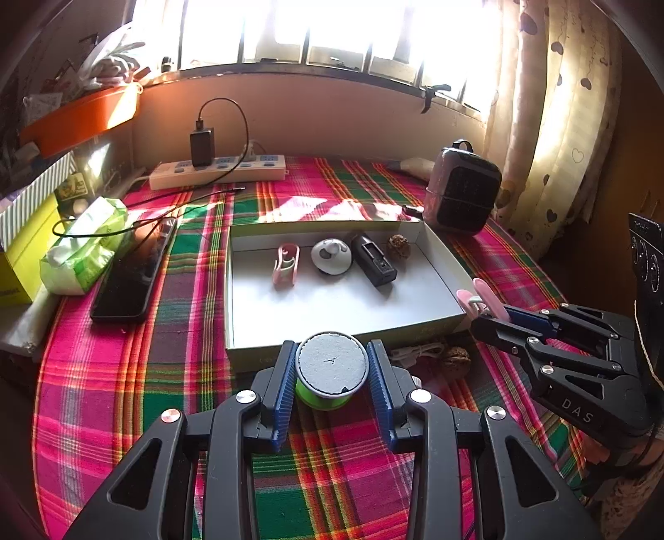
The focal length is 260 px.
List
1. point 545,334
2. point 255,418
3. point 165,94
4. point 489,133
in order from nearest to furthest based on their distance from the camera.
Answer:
1. point 255,418
2. point 545,334
3. point 165,94
4. point 489,133

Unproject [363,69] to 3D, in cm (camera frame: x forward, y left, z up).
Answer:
(42.3, -7.2, 47.4)

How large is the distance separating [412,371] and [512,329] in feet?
0.312

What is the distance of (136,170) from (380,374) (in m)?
0.638

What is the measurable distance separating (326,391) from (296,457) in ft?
0.274

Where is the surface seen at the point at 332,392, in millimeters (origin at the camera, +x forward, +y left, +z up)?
(102, 0, -47)

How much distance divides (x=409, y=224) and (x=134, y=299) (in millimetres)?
322

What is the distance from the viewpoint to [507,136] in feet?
1.363

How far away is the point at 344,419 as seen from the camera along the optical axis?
166 millimetres

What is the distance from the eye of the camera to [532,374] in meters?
0.098

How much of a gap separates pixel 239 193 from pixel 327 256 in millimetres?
208

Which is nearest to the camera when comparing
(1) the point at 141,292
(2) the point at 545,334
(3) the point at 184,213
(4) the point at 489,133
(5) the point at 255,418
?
(5) the point at 255,418

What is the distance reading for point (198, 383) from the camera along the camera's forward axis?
16.4cm

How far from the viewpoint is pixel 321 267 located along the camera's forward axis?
0.257 meters

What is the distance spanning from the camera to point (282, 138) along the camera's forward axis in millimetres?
497

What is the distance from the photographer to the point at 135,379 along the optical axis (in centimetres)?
15.1

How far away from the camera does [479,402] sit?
0.183m

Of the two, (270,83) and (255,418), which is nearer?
(255,418)

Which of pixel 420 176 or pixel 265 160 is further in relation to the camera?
pixel 420 176

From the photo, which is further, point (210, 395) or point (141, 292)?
point (141, 292)

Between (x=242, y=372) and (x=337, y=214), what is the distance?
0.255 metres

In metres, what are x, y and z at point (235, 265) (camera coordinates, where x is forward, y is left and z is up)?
(0.253, 0.099, 0.018)

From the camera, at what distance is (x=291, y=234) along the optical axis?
272mm
